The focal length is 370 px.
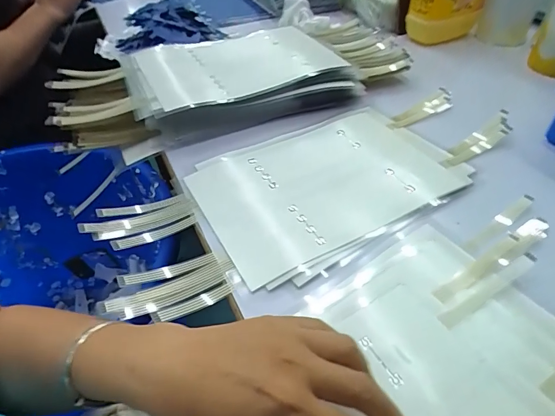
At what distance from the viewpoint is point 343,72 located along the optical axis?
19.67 inches

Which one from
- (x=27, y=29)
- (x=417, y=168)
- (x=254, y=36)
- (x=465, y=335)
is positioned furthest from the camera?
(x=27, y=29)

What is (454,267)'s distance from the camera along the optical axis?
1.084ft

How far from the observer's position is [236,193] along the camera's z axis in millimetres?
401

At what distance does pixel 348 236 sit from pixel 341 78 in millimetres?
257

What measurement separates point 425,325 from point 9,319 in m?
0.335

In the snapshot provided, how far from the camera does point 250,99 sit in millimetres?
448

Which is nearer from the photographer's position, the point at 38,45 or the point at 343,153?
the point at 343,153

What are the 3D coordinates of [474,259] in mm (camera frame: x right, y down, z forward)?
(181, 48, 338)

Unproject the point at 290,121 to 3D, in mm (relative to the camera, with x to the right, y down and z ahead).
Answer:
(17, -114, 484)

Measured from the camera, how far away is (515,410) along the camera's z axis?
9.63 inches

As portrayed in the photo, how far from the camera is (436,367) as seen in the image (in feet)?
0.868

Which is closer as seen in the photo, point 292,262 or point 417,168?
point 292,262

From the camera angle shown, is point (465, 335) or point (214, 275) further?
point (214, 275)

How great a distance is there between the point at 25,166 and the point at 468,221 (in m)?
0.784

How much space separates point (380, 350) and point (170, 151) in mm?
319

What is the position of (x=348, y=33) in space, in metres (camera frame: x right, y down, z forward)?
(0.120, -0.295, 0.621)

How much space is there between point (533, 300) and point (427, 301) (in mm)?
90

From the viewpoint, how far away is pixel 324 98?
0.499m

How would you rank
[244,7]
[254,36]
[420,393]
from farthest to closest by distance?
1. [244,7]
2. [254,36]
3. [420,393]

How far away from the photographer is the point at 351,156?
426 mm

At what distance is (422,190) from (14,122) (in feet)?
2.258

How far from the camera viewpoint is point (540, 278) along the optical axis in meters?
0.317
